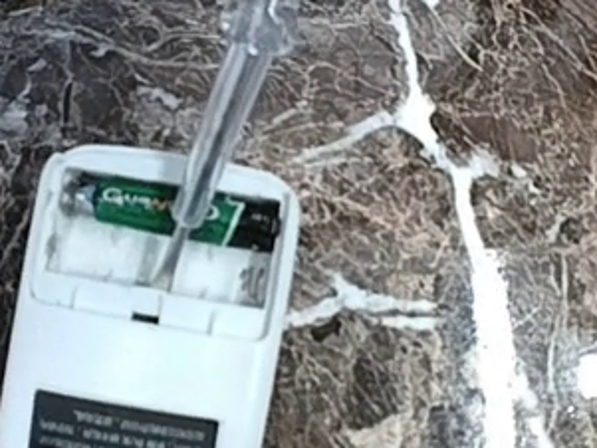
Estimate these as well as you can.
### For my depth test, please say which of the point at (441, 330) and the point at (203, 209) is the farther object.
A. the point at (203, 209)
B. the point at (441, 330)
B

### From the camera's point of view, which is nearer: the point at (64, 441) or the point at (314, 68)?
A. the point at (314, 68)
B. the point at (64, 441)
B

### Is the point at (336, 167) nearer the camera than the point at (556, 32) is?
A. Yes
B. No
A

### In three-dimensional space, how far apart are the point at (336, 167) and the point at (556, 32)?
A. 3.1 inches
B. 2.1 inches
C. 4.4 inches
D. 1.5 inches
C

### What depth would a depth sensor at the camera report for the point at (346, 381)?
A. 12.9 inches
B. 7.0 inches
B

